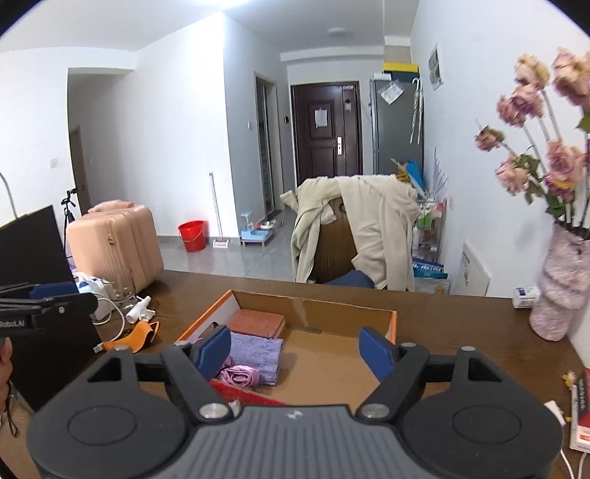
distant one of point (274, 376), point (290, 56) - point (290, 56)
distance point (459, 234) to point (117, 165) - 3.99 metres
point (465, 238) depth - 1.30 metres
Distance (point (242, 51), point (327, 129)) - 2.11 metres
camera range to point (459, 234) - 1.40 metres
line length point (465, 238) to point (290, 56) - 4.05 metres
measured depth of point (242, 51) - 2.44 metres
